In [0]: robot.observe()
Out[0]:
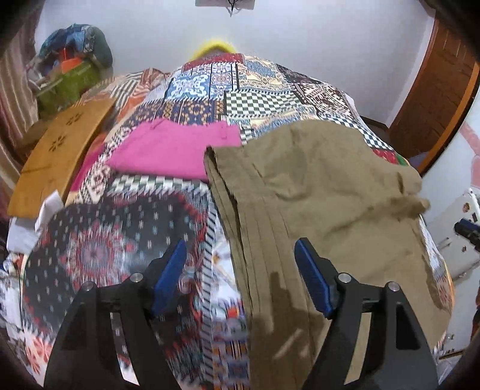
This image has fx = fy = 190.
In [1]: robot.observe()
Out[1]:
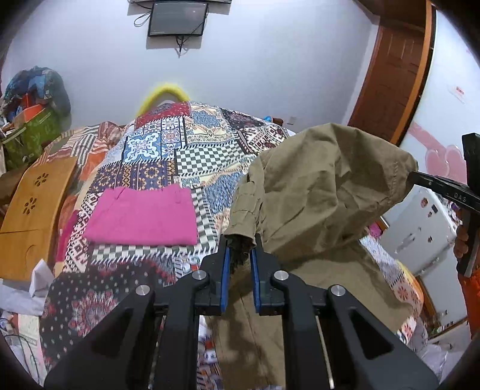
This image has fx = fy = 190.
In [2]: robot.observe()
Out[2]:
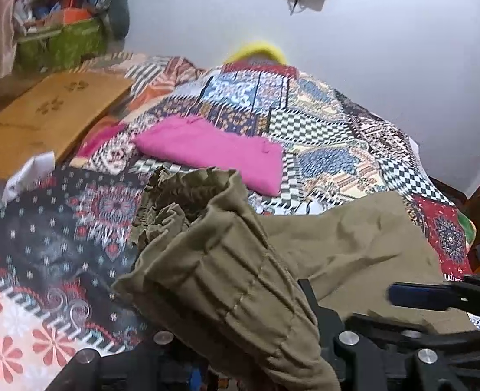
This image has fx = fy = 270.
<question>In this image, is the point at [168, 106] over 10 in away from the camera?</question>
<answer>yes</answer>
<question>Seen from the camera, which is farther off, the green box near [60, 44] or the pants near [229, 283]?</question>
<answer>the green box</answer>
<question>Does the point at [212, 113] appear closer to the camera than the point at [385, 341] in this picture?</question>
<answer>no</answer>
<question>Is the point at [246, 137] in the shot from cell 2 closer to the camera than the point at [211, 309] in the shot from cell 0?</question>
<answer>no</answer>
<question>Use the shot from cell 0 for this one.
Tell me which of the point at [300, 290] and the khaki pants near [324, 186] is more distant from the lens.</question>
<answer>the khaki pants near [324, 186]</answer>
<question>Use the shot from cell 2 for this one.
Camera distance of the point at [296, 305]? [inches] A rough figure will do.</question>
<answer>3 in</answer>
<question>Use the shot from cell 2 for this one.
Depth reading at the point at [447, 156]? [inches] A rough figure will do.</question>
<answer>66 in</answer>
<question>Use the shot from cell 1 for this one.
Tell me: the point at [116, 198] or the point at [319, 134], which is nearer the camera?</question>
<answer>the point at [319, 134]</answer>
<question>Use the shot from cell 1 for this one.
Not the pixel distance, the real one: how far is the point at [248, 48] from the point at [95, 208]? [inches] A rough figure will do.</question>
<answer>60 in</answer>
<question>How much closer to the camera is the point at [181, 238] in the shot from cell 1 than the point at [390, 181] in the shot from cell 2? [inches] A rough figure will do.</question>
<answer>5 in</answer>
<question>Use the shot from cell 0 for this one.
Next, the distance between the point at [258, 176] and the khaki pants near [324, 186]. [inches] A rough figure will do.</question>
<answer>4 in</answer>
